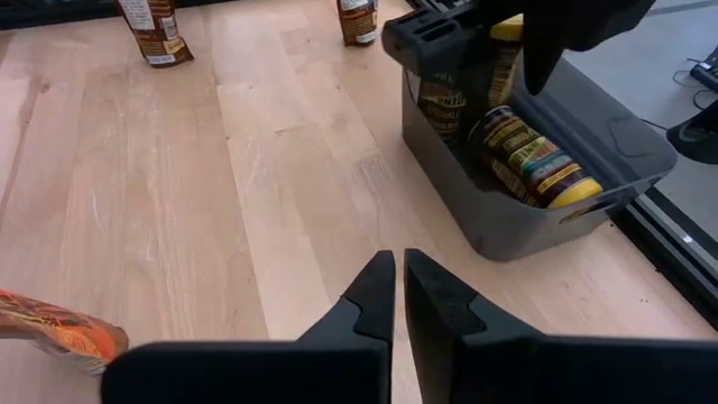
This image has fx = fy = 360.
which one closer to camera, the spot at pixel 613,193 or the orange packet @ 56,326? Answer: I'd say the orange packet @ 56,326.
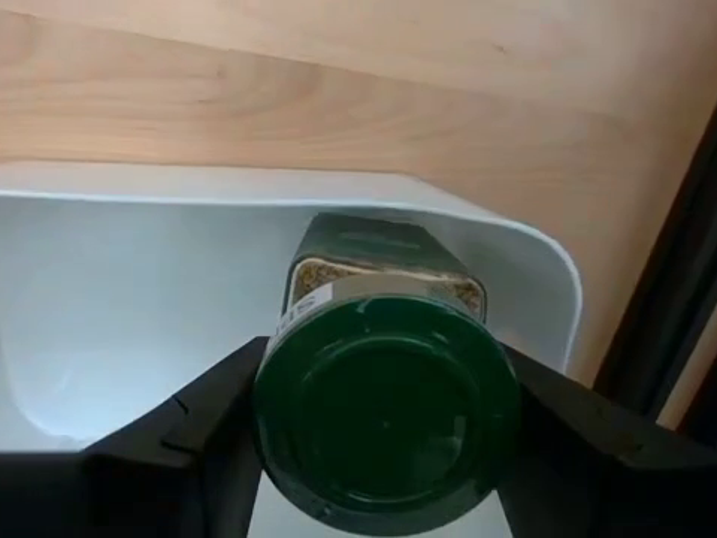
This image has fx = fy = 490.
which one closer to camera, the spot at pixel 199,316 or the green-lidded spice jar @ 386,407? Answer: I'd say the green-lidded spice jar @ 386,407.
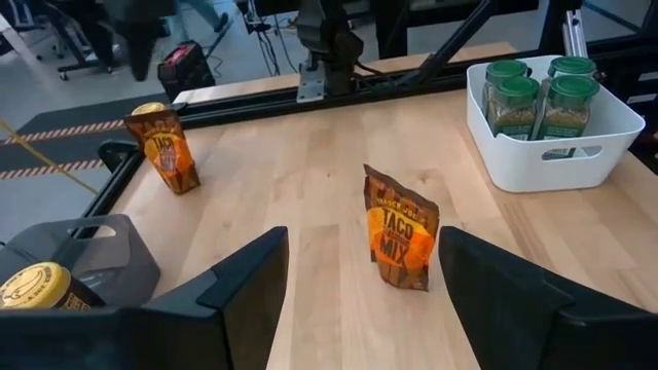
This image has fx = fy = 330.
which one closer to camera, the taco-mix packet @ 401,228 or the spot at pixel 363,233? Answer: I'd say the taco-mix packet @ 401,228.
